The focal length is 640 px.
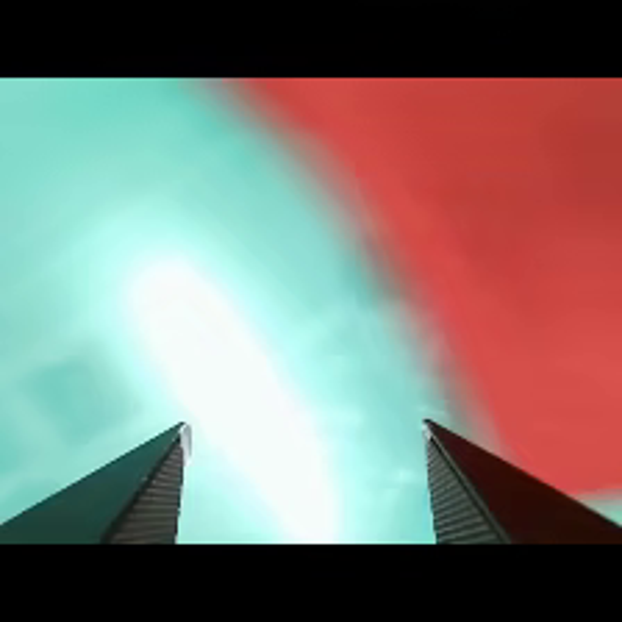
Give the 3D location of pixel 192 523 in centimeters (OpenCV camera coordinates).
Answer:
(-4.9, 11.3, 40.5)

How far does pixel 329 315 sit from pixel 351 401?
2.02 inches

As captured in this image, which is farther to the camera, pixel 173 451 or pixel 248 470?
pixel 248 470

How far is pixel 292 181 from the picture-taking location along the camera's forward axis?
34.4cm

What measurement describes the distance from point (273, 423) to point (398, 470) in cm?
7.7

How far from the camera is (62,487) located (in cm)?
42.2

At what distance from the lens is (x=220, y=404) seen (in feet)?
1.255

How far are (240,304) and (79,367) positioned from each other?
11.1cm

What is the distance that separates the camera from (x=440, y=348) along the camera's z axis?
0.345 m

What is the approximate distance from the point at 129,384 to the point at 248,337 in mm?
82

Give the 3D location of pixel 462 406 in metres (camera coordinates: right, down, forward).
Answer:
(0.105, 0.034, 0.349)

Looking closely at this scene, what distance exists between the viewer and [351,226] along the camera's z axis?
0.342m

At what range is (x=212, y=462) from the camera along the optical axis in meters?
0.392

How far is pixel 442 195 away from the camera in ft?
1.068

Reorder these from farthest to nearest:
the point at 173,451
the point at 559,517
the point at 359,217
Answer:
1. the point at 359,217
2. the point at 173,451
3. the point at 559,517

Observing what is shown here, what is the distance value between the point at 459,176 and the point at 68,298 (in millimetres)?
234

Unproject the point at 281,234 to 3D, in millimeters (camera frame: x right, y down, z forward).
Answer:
(7, -62, 352)

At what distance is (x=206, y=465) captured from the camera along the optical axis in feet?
1.291

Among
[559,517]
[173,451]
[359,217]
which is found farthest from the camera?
[359,217]

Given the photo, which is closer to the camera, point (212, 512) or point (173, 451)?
point (173, 451)

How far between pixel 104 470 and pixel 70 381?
0.276 m

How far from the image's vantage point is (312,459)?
0.377 metres

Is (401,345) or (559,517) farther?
(401,345)
